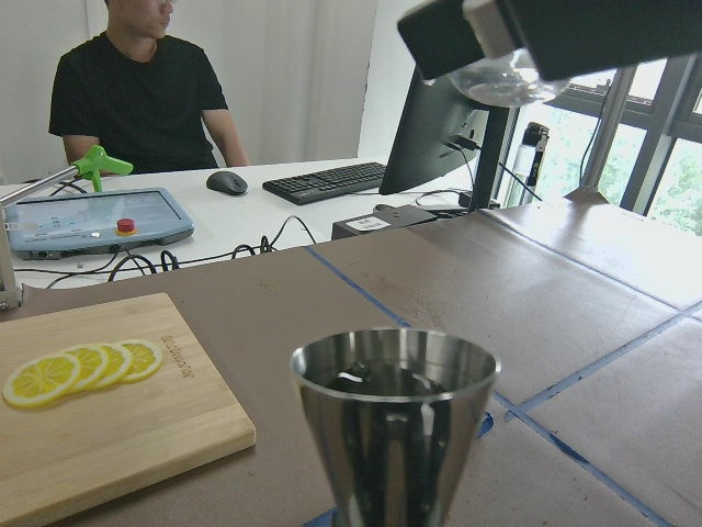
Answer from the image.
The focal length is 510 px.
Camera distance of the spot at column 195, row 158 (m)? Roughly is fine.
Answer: 1.6 m
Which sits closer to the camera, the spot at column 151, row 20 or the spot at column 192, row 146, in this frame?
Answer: the spot at column 151, row 20
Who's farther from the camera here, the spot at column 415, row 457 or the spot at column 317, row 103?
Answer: the spot at column 317, row 103
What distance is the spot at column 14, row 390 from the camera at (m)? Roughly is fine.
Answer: 0.4 m
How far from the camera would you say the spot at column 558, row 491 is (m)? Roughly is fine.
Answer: 0.4 m
